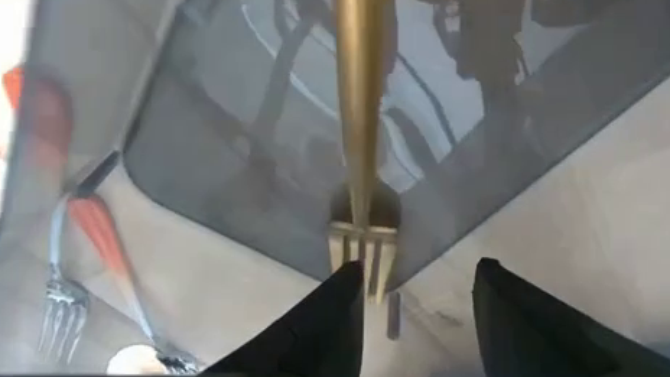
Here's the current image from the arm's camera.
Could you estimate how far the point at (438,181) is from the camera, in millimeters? 160mm
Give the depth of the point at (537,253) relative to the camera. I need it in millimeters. 174mm
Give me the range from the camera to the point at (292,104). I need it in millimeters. 150mm
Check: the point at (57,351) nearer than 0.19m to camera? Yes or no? no
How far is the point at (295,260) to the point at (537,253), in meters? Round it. 0.10m
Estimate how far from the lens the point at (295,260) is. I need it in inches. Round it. 8in
